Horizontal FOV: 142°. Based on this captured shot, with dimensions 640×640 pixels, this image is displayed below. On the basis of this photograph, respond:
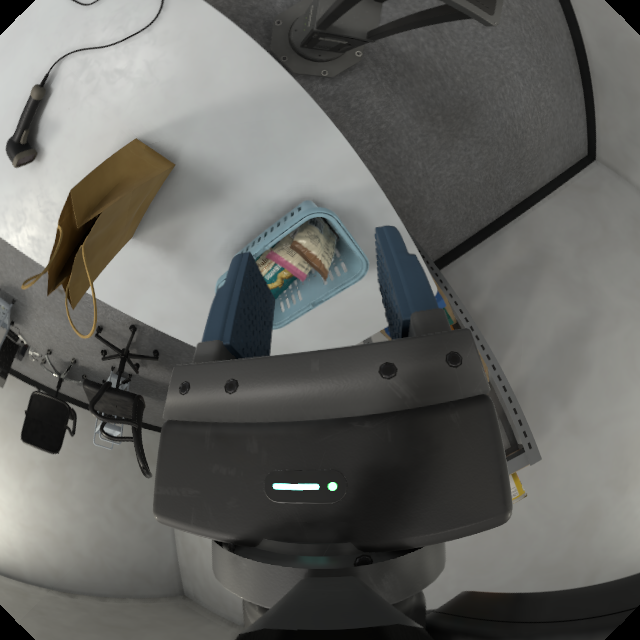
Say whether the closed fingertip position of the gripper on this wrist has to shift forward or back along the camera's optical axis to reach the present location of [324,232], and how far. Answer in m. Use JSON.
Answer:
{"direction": "forward", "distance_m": 0.347}

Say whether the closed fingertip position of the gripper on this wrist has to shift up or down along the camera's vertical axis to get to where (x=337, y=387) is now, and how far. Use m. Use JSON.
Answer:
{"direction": "down", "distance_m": 0.044}

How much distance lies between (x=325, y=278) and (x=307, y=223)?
112 mm

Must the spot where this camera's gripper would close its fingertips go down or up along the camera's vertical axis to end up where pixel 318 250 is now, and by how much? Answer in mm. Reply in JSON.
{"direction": "up", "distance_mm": 100}

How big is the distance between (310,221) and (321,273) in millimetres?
101

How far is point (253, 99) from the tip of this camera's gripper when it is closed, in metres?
0.394

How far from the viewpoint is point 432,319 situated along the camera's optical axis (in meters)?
0.074

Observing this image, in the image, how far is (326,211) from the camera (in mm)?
383

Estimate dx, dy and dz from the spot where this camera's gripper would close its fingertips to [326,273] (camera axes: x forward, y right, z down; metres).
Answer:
(0.366, 0.013, -0.063)

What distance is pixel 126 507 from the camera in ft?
6.778

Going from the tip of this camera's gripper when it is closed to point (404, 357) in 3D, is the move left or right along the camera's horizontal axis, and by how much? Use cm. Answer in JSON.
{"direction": "right", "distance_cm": 2.2}

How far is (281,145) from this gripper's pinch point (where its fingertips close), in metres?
0.385

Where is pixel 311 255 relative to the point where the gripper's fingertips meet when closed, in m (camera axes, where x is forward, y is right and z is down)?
(0.328, -0.015, -0.090)

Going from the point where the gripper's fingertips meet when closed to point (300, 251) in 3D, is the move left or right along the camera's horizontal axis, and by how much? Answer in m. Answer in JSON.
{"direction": "left", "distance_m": 0.034}

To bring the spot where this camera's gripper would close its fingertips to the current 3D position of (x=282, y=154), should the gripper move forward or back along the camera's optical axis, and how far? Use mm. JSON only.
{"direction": "forward", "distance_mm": 267}

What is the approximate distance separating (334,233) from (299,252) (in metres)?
0.135

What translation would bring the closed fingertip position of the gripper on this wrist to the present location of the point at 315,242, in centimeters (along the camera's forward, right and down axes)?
(32.5, -0.8, -11.4)

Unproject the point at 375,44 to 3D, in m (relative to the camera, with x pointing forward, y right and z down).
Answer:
(0.626, 0.236, -1.173)

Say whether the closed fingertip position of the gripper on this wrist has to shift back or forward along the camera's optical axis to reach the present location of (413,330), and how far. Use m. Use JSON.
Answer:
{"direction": "back", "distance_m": 0.052}

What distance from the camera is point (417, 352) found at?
0.063m
